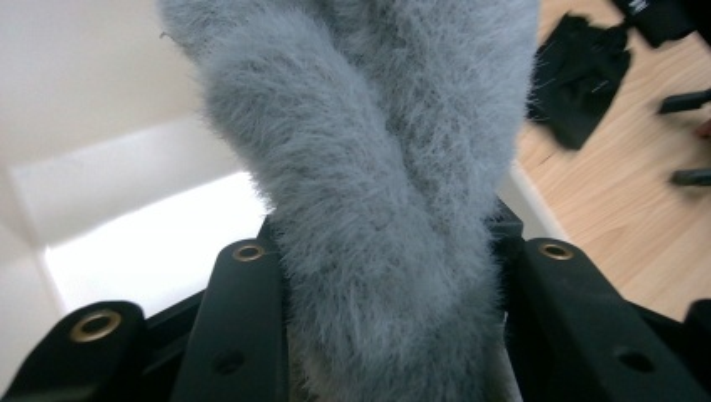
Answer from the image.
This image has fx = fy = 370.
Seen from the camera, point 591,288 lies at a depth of 66 millimetres.
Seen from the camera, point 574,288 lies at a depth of 66 millimetres.
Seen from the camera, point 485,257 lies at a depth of 77 millimetres.
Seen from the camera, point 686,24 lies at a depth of 474 millimetres.
